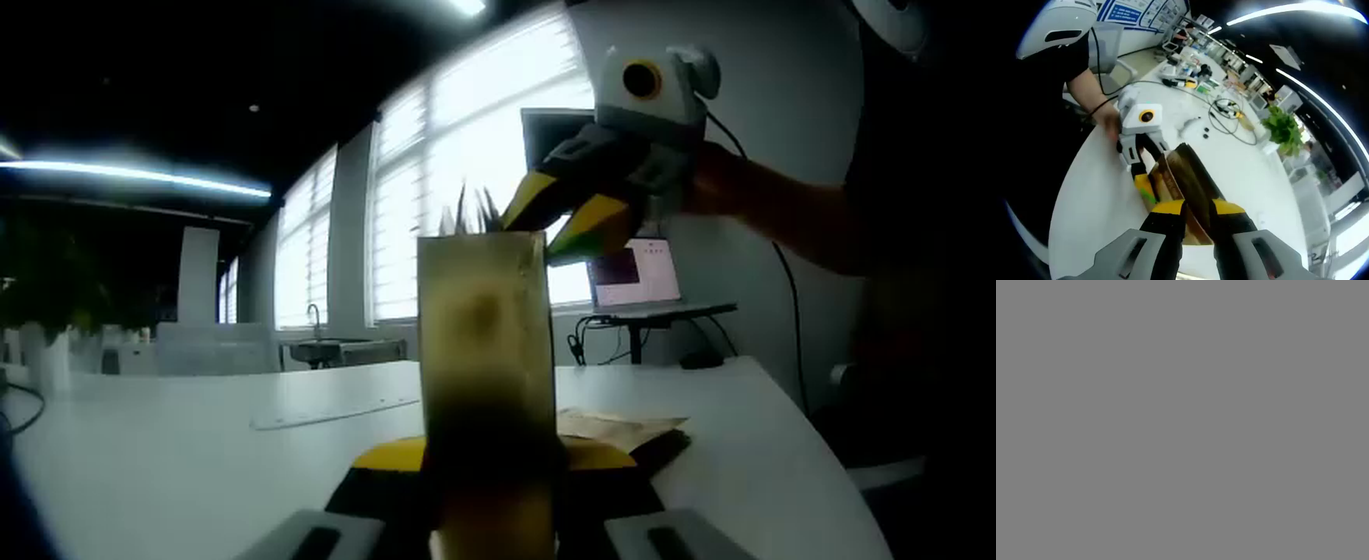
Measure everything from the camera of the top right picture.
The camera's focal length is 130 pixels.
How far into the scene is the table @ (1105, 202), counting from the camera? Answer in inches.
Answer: 7.9
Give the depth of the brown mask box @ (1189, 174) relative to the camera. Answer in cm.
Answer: 14.7
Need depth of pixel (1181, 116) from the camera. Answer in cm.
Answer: 51.9
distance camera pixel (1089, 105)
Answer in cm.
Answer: 27.9
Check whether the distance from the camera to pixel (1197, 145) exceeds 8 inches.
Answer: Yes
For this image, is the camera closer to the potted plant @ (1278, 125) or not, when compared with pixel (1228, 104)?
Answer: Yes
